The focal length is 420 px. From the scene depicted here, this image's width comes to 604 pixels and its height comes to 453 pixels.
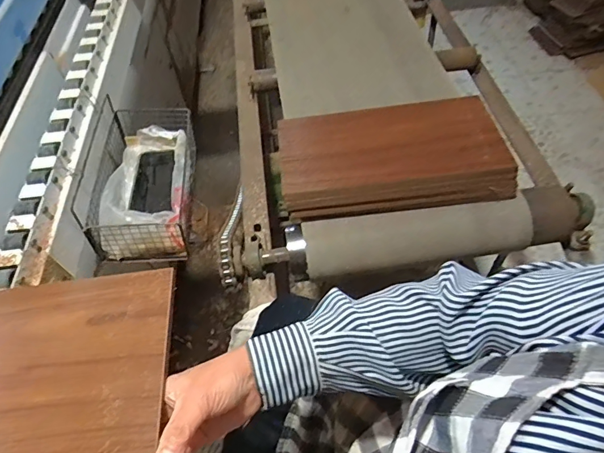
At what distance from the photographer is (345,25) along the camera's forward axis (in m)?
1.18

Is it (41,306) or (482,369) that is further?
(41,306)

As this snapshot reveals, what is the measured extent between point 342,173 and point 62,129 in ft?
1.42

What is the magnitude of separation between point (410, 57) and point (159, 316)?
90.6cm

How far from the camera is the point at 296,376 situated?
395 mm

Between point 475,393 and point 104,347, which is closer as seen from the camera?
point 475,393

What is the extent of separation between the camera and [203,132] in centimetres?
207.8

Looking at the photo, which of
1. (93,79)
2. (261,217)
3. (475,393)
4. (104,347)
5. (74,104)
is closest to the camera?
(475,393)

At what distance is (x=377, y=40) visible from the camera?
1.10 meters

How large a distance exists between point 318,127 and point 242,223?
0.25 metres

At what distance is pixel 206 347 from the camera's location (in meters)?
1.37

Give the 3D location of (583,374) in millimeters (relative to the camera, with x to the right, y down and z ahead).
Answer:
(161, 85, 242)

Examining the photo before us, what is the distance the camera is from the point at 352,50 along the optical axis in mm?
1105

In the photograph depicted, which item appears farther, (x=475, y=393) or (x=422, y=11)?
(x=422, y=11)

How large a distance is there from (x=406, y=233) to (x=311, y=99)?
408 millimetres

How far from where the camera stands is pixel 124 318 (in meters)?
0.40

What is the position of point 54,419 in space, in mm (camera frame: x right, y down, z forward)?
(-206, 161, 353)

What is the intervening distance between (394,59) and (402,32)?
15.6 cm

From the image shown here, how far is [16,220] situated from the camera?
504 mm

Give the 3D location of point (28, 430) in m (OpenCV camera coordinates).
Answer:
(-0.225, 0.168, 0.349)

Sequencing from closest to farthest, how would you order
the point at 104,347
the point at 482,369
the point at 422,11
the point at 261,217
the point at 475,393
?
the point at 475,393
the point at 482,369
the point at 104,347
the point at 261,217
the point at 422,11

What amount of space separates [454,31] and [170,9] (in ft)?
3.81

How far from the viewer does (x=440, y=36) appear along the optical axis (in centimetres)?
142.1
